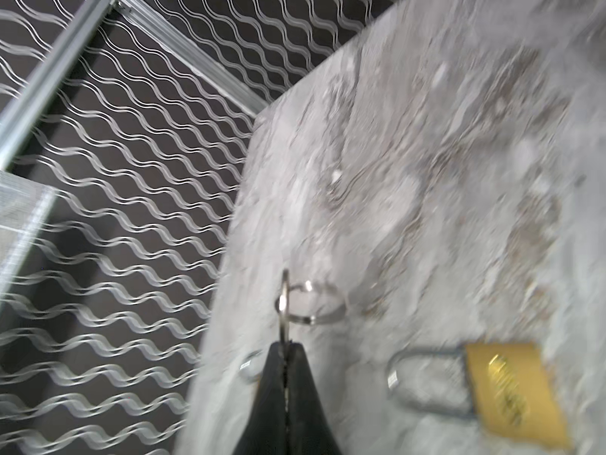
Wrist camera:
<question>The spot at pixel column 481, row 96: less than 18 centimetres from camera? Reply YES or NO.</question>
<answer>NO</answer>
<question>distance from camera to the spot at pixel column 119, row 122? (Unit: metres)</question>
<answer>0.501 metres</answer>
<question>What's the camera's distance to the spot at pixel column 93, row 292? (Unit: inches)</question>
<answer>17.3 inches</answer>
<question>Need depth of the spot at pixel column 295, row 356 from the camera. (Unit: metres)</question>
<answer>0.085 metres</answer>
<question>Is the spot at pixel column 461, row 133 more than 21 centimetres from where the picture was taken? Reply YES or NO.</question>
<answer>YES</answer>
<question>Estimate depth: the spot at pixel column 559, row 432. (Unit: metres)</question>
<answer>0.171 metres</answer>
